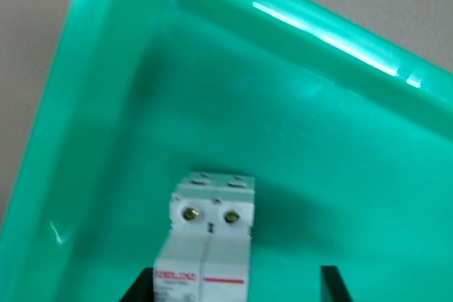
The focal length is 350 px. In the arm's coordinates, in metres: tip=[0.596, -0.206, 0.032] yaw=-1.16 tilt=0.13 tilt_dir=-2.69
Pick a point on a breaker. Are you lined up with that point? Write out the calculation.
Breaker: pixel (204, 276)
Going straight down, the gripper lands at: (240, 279)
Gap right in the picture ≈ -0.011 m
Gap up in the picture ≈ 0.021 m
Picture right, in the arm's axes = (cos(yaw), sin(yaw)) = (cos(-1.16), sin(-1.16)) = (0.399, -0.917)
Picture up, in the arm's axes = (-sin(yaw), cos(yaw)) = (0.917, 0.399)
Move = gap right * picture right + gap up * picture up = -0.011 * (0.399, -0.917) + 0.021 * (0.917, 0.399) = (0.015, 0.018) m
Goal = tip + move = (0.596, -0.206) + (0.015, 0.018) = (0.611, -0.188) m
Length of the move = sqrt(0.015^2 + 0.018^2) = 0.023 m
Lined up (within 0.02 m)? 0.023 >= 0.02, so no
